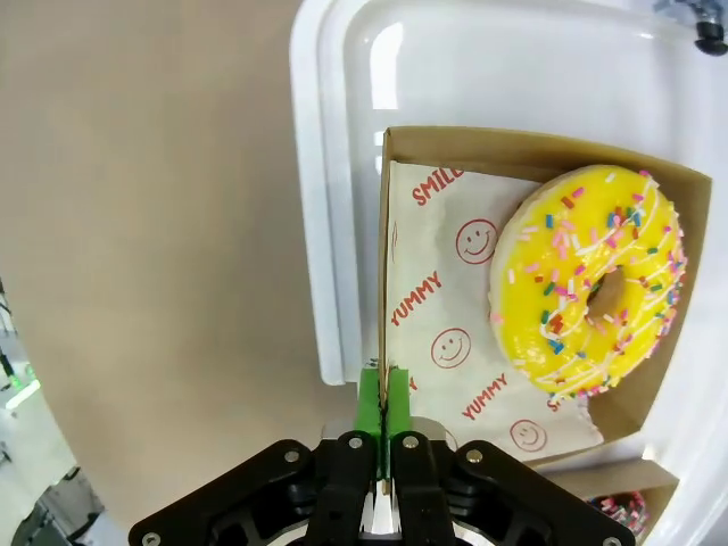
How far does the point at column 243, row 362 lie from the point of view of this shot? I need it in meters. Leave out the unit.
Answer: 0.212
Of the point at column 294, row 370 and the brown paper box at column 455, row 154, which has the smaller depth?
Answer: brown paper box at column 455, row 154
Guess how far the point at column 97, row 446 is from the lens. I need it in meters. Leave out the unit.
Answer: 0.266
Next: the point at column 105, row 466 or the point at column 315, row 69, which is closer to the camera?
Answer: point at column 315, row 69
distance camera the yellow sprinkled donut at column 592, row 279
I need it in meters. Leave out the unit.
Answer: 0.123
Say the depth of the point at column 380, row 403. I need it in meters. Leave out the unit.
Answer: 0.126
